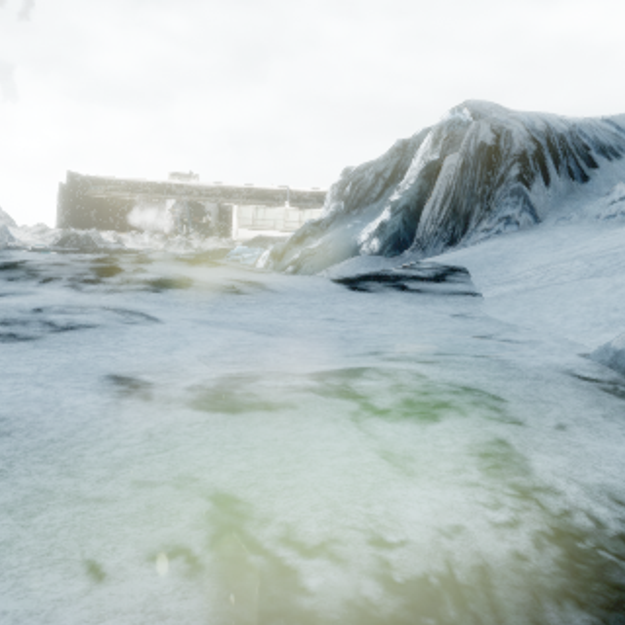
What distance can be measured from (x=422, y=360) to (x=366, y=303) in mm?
3192

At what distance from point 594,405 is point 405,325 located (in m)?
2.42

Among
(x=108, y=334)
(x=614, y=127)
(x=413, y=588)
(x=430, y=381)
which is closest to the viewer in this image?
(x=413, y=588)

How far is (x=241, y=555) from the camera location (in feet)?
4.05

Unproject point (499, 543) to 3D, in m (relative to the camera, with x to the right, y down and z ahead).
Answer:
(0.40, 0.51, 1.42)

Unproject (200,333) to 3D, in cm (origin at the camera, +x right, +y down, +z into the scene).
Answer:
(-71, 13, 381)

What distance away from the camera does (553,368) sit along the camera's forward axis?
3148mm

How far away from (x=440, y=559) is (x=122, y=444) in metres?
0.95

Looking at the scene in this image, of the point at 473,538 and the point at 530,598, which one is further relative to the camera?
the point at 473,538

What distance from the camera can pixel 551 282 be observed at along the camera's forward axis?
659cm

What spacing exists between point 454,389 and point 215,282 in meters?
4.29

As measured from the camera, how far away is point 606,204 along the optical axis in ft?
31.3

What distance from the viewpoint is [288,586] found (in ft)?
3.74

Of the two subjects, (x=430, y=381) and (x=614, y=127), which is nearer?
(x=430, y=381)

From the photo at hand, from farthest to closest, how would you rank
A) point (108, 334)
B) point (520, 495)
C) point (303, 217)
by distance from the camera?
1. point (303, 217)
2. point (108, 334)
3. point (520, 495)

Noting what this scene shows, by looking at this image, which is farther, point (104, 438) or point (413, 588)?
point (104, 438)

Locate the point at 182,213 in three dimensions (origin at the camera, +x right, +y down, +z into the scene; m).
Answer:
(-12.14, -9.00, 56.40)

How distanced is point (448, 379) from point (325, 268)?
38.2ft

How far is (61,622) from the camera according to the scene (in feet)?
3.34

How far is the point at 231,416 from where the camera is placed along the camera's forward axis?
2008 millimetres

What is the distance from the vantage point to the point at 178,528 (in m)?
1.33

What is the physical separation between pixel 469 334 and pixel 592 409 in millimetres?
1921

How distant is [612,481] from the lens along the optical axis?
1863 millimetres
